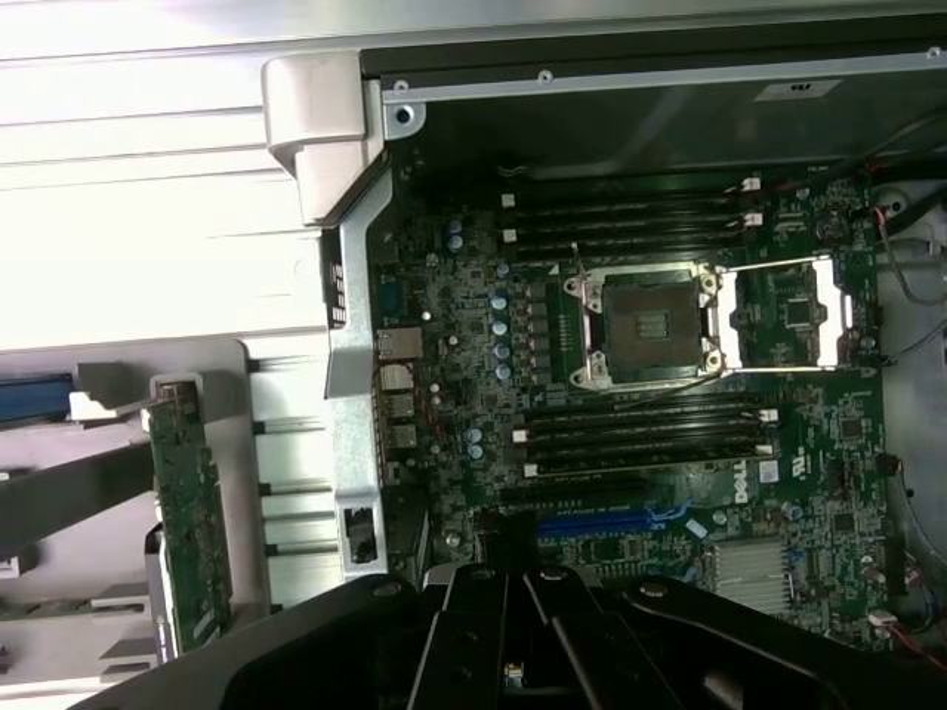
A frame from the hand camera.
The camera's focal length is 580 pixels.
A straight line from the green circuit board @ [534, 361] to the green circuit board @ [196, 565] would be 0.222 m long.
